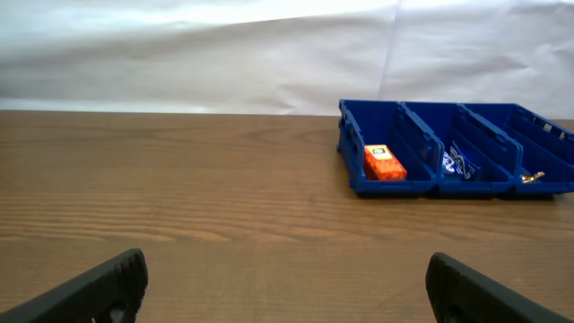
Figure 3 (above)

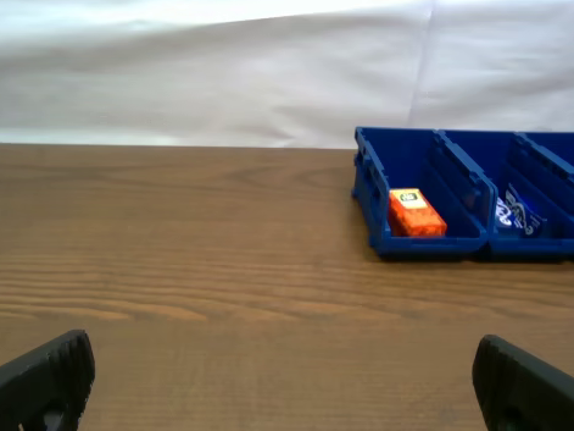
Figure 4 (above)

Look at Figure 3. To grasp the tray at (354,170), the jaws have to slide right.
